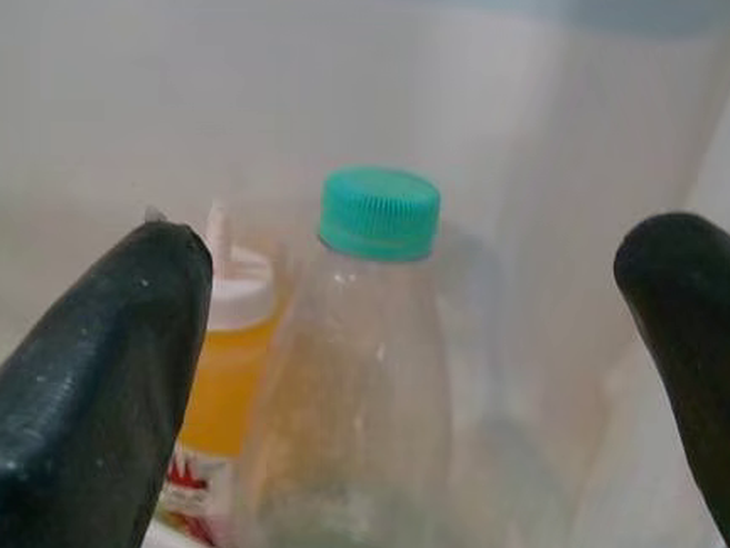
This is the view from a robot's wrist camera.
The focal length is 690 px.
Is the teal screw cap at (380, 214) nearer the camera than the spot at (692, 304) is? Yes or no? no
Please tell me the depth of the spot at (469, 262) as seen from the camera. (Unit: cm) approx. 20.8 cm
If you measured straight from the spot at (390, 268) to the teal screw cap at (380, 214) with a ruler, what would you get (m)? approx. 0.023 m
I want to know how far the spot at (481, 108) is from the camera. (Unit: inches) approx. 7.6 in
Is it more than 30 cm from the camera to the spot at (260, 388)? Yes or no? no
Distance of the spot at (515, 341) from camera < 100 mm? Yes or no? no
